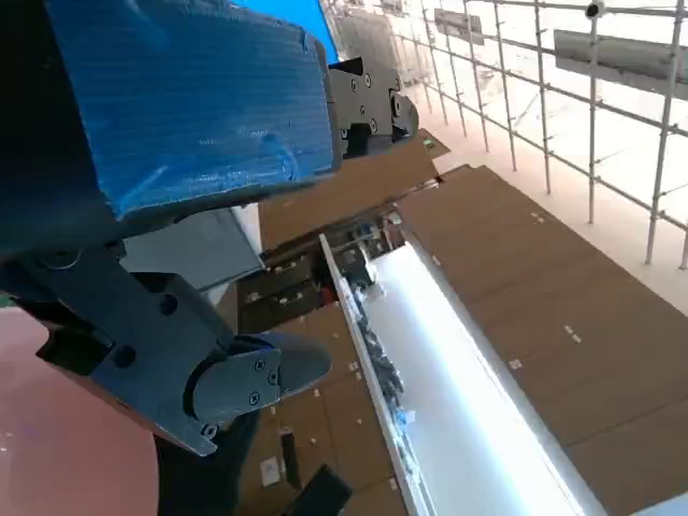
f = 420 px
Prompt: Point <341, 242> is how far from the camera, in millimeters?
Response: ~3505 mm

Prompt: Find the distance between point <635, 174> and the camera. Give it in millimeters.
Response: ~2655 mm

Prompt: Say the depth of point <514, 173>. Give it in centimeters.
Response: ~367.5 cm

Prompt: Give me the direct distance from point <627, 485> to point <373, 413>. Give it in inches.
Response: ~45.5 in

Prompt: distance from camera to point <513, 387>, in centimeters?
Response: ~207.7 cm

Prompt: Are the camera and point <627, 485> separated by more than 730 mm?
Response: Yes

